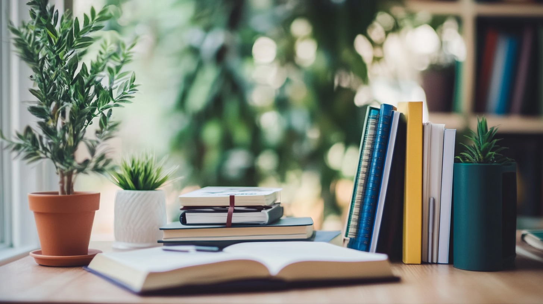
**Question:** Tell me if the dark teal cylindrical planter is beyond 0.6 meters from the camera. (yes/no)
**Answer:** yes

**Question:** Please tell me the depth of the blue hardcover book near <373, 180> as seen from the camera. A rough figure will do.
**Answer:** 0.90 meters

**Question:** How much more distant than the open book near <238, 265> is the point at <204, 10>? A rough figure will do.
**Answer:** 0.59 meters

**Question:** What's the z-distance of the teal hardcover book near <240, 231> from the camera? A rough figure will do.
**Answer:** 0.91 meters

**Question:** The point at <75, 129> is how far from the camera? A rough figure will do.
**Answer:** 0.87 meters

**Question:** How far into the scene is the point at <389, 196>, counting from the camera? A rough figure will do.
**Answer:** 0.91 meters

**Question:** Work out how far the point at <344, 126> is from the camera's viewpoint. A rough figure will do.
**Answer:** 1.36 meters

